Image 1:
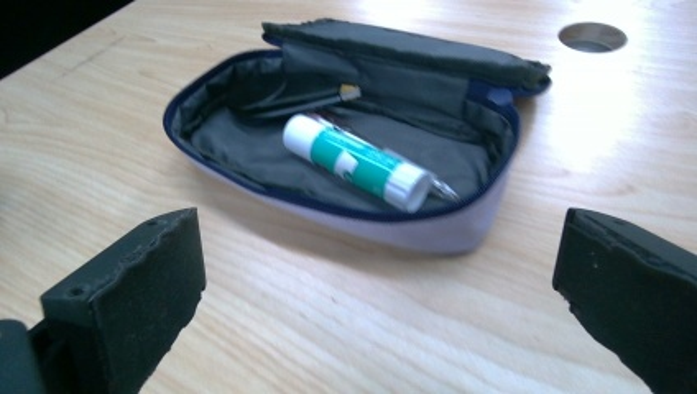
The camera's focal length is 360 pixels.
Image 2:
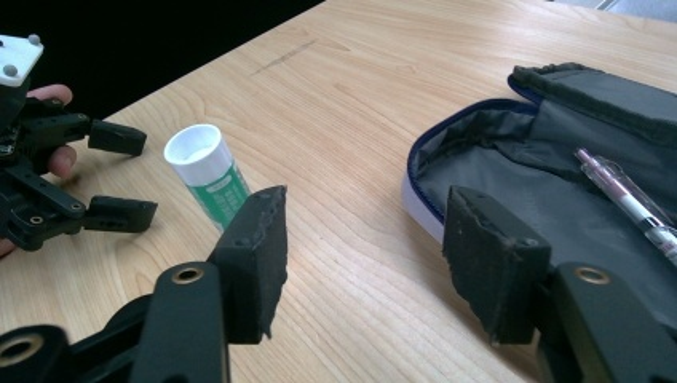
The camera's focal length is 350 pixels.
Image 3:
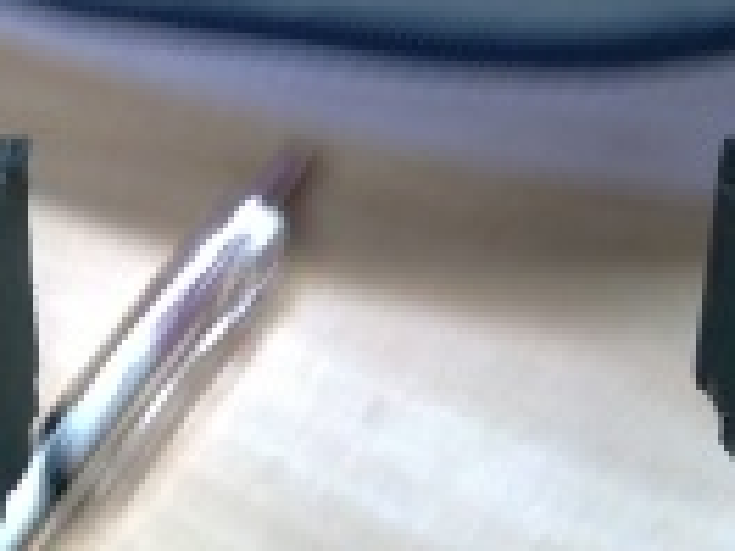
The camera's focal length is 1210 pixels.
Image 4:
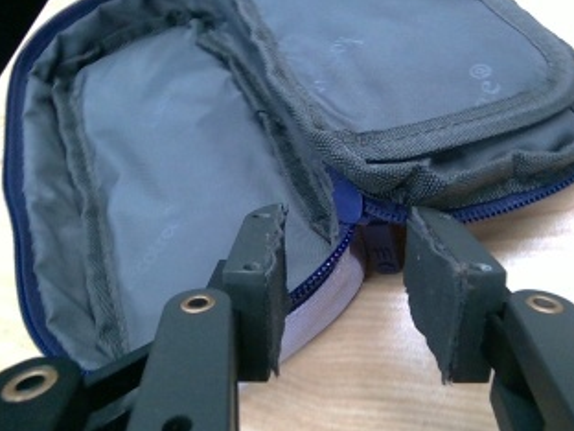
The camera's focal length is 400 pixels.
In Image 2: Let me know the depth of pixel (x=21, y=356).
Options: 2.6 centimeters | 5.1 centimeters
5.1 centimeters
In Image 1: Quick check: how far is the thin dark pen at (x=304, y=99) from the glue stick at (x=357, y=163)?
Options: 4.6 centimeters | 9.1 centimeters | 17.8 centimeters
9.1 centimeters
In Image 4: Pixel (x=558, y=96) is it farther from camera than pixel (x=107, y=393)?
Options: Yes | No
Yes
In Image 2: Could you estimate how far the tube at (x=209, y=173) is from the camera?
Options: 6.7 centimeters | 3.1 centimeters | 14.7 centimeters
14.7 centimeters
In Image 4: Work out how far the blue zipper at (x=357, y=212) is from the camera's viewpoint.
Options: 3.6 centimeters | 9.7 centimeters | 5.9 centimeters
9.7 centimeters
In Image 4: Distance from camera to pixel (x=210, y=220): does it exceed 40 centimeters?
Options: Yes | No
No
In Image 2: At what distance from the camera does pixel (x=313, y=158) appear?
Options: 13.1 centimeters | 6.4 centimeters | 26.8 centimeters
26.8 centimeters
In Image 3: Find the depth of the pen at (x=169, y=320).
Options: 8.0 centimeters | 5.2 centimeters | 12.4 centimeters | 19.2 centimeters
19.2 centimeters
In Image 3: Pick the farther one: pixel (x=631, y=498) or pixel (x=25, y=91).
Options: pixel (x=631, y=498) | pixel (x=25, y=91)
pixel (x=25, y=91)
